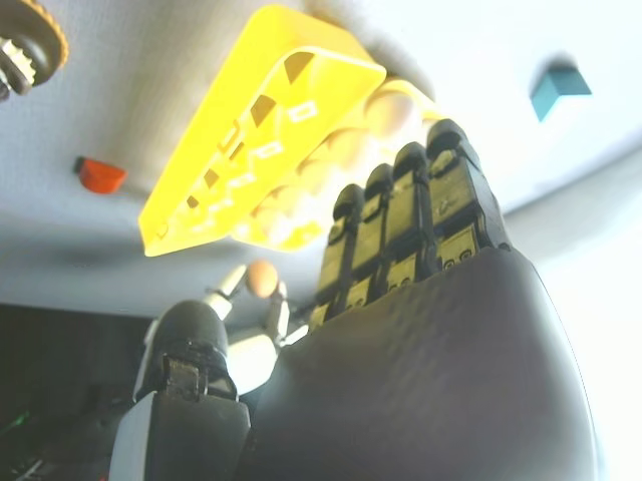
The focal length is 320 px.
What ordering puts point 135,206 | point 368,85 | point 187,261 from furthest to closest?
point 187,261
point 135,206
point 368,85

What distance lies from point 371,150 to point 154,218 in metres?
0.20

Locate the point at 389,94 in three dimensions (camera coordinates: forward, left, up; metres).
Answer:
(0.223, -0.034, 0.106)

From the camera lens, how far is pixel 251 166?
24.7 cm

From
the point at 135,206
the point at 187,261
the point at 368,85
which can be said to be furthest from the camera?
the point at 187,261

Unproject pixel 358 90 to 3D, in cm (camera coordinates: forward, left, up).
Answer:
(20.2, -1.2, 9.9)

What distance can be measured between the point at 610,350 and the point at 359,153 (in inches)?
16.54

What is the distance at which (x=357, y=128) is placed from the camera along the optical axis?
250 millimetres

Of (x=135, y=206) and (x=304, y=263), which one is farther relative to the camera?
(x=304, y=263)

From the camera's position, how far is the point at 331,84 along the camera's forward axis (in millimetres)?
211

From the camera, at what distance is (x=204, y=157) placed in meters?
0.21

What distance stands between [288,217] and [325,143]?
8.6 cm

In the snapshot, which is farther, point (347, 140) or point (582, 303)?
point (582, 303)

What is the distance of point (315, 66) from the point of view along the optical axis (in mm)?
203

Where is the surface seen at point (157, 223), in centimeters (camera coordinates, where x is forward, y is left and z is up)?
(28.1, 15.7, 2.2)

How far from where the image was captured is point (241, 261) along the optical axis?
1.618ft

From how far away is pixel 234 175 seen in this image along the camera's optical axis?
256mm

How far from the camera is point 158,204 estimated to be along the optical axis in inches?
10.88

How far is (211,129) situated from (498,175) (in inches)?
12.68

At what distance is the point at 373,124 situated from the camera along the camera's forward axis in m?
0.23

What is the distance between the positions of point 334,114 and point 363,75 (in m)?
0.03

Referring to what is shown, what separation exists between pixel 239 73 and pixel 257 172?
3.59 inches
